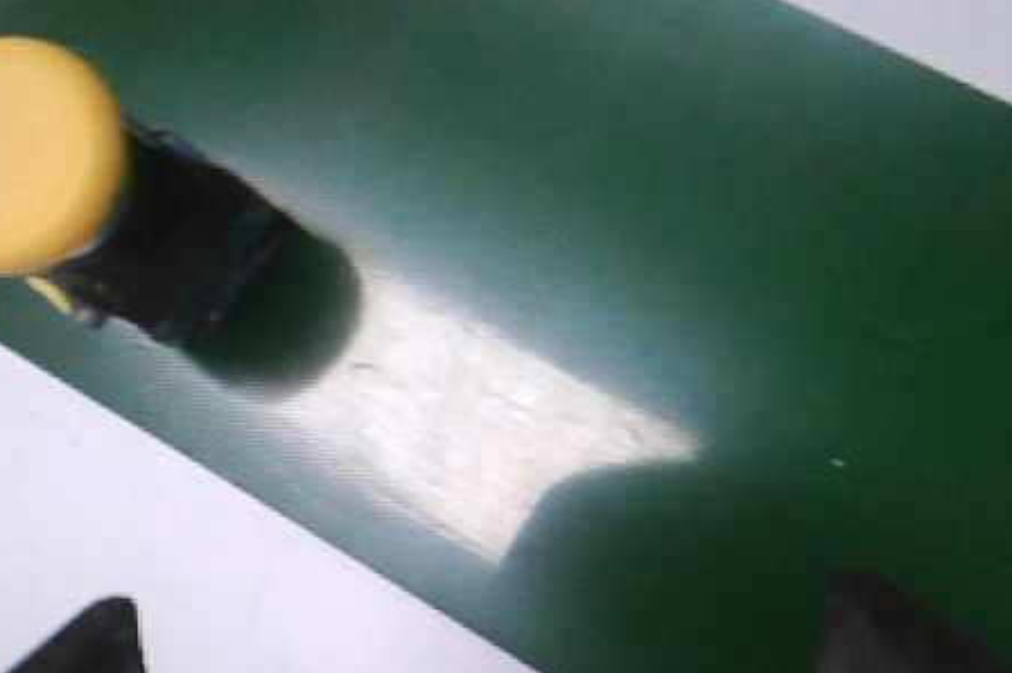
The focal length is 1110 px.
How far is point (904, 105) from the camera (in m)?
0.23
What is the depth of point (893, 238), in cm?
22.9
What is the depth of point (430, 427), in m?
0.24
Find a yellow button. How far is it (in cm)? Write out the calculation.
Pixel: (7, 145)
Opposite edges: (7, 37), (7, 272)
Apparent span = 272 - 37 = 235 px
Actual span ≈ 3.4 cm
Depth = focal length × actual span / apparent span = 1110 × 3.4 / 235 = 16.1 cm
